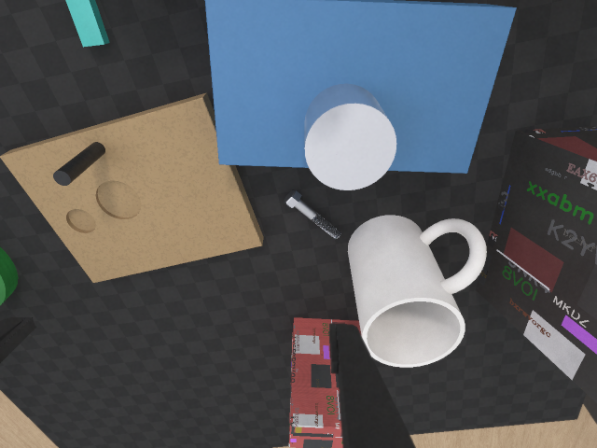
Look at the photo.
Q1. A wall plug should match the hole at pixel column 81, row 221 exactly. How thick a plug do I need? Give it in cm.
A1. 2 cm

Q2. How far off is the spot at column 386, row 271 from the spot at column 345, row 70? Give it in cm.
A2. 13 cm

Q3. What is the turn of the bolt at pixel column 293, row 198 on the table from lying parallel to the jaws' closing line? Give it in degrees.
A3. 43 degrees

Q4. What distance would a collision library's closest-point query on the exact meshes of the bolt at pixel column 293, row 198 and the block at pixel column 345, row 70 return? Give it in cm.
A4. 3 cm

